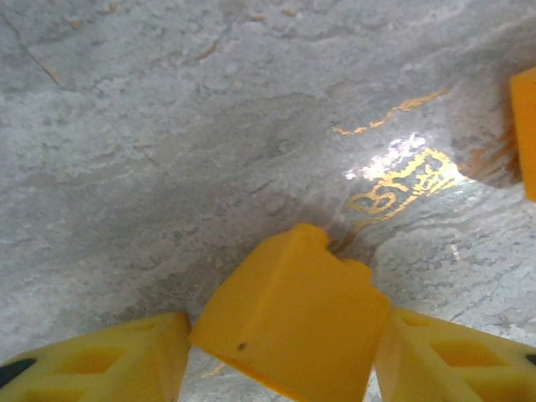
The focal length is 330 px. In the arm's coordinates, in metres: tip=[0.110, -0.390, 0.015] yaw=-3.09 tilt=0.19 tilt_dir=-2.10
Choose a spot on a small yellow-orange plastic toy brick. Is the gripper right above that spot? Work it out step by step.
Small yellow-orange plastic toy brick: at (296, 318)
Spot straight below the gripper: (276, 325)
Gap right in the picture ≈ 0.003 m
Gap up in the picture ≈ 0.017 m
Picture right, in the arm's axes = (cos(yaw), sin(yaw)) = (cos(-3.09), sin(-3.09)) = (-0.999, -0.052)
Picture up, in the arm's axes = (-sin(yaw), cos(yaw)) = (0.052, -0.999)
Move = gap right × picture right + gap up × picture up = 0.003 × (-0.999, -0.052) + 0.017 × (0.052, -0.999) = (-0.002, -0.017) m
Goal = tip + move = (0.110, -0.390) + (-0.002, -0.017) = (0.108, -0.407) m
Length of the move = √((-0.002)² + (-0.017)²) = 0.017 m
Lined up (within 0.02 m)? 0.017 < 0.02, so yes
